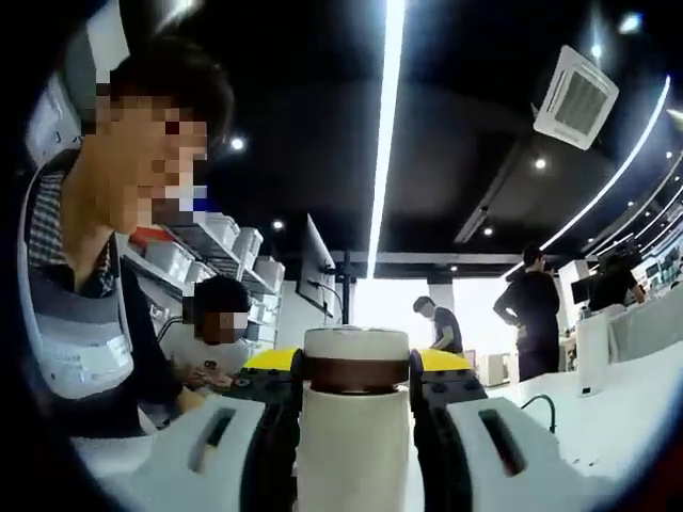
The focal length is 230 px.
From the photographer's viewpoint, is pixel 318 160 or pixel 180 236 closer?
pixel 180 236

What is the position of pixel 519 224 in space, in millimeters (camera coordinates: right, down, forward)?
(2995, -439, 3243)

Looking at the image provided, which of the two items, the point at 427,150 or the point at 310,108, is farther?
the point at 427,150

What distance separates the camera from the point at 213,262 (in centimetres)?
233.9

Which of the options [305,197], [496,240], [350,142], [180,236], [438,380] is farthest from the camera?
[496,240]

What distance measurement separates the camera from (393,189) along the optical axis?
2929 mm

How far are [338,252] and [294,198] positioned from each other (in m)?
1.632

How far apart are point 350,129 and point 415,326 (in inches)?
158.35

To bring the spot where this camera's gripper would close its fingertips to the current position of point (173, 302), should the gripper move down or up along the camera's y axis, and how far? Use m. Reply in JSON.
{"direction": "down", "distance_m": 0.493}

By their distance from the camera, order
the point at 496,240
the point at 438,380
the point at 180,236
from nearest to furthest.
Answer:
the point at 438,380 → the point at 180,236 → the point at 496,240

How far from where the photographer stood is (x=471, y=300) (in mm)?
4670

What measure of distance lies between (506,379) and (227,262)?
5.467 m

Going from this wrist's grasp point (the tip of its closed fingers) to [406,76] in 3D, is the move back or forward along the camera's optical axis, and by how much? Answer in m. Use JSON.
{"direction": "forward", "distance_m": 1.411}

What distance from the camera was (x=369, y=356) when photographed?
9.0 centimetres

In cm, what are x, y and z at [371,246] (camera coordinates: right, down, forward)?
(29.3, -3.0, 346.0)

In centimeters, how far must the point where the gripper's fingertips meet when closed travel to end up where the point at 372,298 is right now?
490.7

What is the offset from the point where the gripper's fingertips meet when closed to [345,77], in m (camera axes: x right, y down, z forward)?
(-0.080, -1.605, 1.475)

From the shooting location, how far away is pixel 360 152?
2.386 meters

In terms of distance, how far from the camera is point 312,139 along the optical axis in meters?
2.246

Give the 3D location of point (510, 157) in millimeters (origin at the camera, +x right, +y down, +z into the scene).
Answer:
(1943, -1129, 2109)

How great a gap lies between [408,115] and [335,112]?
2.382 feet

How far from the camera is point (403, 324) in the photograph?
4.562 meters

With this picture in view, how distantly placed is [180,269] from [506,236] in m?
4.866

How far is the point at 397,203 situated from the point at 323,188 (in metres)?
1.076

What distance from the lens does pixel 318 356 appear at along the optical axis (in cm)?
9.5

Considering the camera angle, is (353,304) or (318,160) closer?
(318,160)

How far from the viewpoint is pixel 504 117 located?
167.3 centimetres
